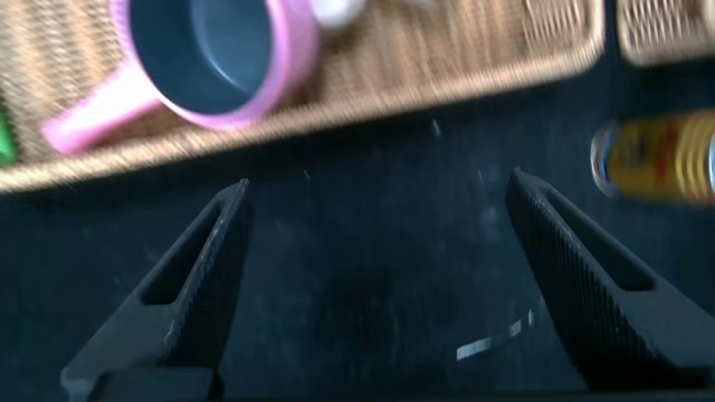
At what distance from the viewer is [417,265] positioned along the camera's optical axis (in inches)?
11.61

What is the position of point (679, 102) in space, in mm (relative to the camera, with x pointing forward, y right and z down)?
(341, 314, -93)

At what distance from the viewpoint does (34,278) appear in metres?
0.231

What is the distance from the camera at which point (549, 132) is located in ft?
1.018

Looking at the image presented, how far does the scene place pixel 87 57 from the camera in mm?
221

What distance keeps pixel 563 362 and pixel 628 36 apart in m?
0.304

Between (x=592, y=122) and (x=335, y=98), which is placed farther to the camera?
(x=592, y=122)

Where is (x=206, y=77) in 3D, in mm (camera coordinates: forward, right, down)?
(207, -83, -70)

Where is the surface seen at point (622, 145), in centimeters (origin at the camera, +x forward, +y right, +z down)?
(30.7, 23.4, -4.6)

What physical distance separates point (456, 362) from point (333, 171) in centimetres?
19.9

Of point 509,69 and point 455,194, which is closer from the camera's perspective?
point 509,69

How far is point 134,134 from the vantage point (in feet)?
0.759

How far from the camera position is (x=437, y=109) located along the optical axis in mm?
284

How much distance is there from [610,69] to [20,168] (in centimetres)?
45.3

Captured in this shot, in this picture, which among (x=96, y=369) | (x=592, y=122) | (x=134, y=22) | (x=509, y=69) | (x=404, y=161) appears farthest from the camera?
(x=592, y=122)

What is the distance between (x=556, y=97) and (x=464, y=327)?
0.702ft

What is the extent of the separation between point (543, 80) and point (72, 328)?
40.1 cm

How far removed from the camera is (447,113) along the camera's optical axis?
0.941 feet

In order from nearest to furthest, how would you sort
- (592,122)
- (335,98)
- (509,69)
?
(509,69), (335,98), (592,122)

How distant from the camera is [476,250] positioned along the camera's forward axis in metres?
0.307

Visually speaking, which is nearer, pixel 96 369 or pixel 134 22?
pixel 96 369

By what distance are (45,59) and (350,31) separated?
0.192 meters

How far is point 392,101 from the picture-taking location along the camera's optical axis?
0.681 feet
